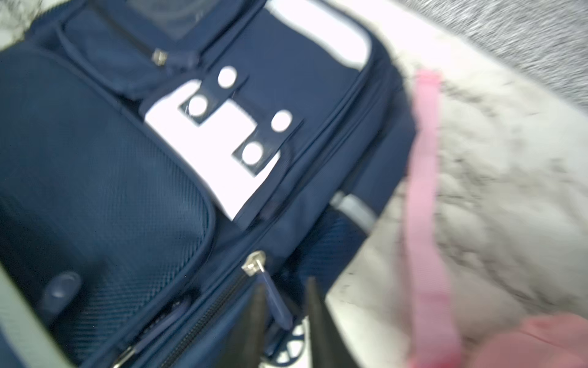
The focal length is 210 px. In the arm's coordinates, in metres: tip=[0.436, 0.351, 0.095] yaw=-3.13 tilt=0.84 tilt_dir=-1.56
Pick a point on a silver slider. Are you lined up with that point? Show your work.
Silver slider: at (255, 263)
Going straight down, the gripper lands at: (289, 289)
Gap right in the image ≈ -0.022 m
Gap up in the image ≈ 0.015 m
Image right, in the arm's axes = (cos(yaw), sin(yaw)) = (cos(-3.13), sin(-3.13)) = (-1.000, -0.012)
Image up, in the arm's axes = (-sin(yaw), cos(yaw)) = (0.012, -1.000)
Move = gap right × image right + gap up × image up = -0.022 × (-1.000, -0.012) + 0.015 × (0.012, -1.000) = (0.022, -0.015) m
Target = tip + move = (0.436, 0.351) + (0.022, -0.015) = (0.458, 0.336) m
Length of the move = √(0.022² + (-0.015)²) = 0.027 m
Lined up (within 0.02 m)? 0.027 ≥ 0.02, so no
